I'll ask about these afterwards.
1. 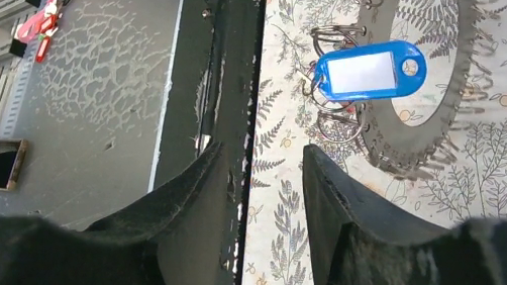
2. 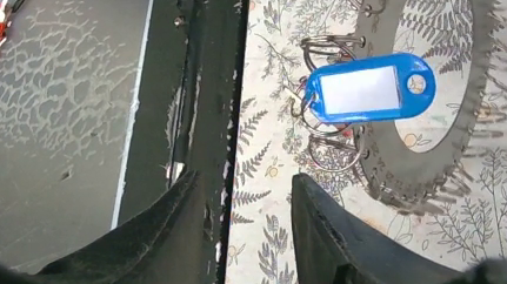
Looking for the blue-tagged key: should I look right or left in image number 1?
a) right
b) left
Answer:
a
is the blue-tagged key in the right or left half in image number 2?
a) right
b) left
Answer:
a
